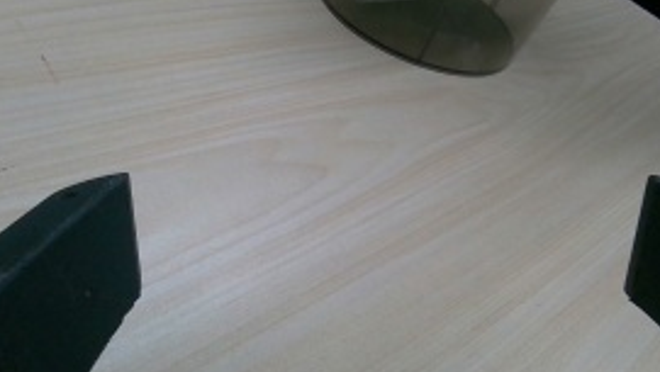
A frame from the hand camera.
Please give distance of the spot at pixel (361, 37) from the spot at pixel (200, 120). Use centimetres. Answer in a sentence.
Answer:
The distance from the spot at pixel (361, 37) to the spot at pixel (200, 120) is 12.7 cm.
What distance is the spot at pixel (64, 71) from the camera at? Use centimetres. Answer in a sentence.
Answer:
In camera coordinates, the spot at pixel (64, 71) has a depth of 21.9 cm.
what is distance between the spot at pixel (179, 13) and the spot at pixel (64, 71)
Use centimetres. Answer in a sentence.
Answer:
As the crow flies, the spot at pixel (179, 13) to the spot at pixel (64, 71) is 7.3 cm.
